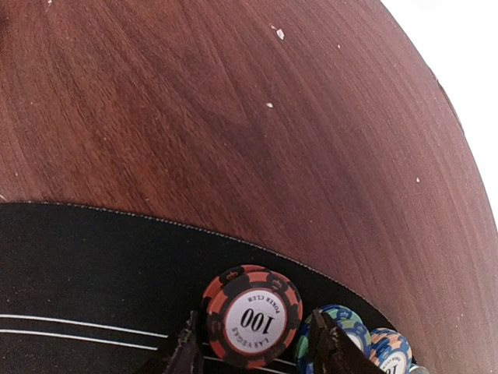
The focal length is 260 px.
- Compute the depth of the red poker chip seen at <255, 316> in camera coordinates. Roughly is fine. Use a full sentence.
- The red poker chip seen at <255, 316> has a depth from the camera of 9 cm.
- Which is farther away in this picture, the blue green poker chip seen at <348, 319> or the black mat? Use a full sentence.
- As for the blue green poker chip seen at <348, 319> and the black mat, the farther away is the blue green poker chip.
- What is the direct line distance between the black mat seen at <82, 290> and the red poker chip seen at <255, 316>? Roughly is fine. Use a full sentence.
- The distance separating the black mat seen at <82, 290> and the red poker chip seen at <255, 316> is roughly 7 cm.
